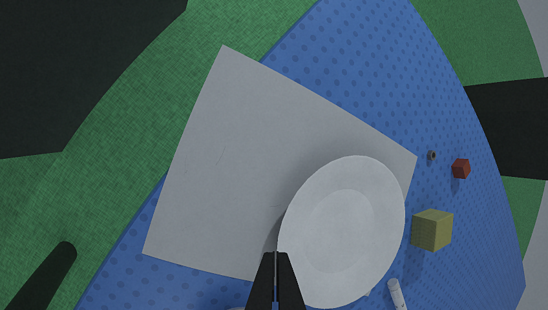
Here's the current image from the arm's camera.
How far across, left or right, is the cube at (x=432, y=229) from the jaws?
a. 0.235 m left
b. 0.235 m right
=> b
Tell me how much farther the gripper must advance to line up with the marker at (x=396, y=294).
a. 0.199 m
b. 0.480 m
c. 0.746 m
d. 0.310 m
=> a
Distance of the nut at (x=431, y=155) from the lens?
a. 0.567 m
b. 0.398 m
c. 0.808 m
d. 1.152 m
=> b
What two moves in the plane at right angles to the fingers would put the TCP in line with the marker at (x=396, y=294)?
a. 0.194 m left / 0.253 m down
b. 0.194 m right / 0.253 m up
c. 0.194 m right / 0.253 m down
d. 0.194 m left / 0.253 m up
=> c
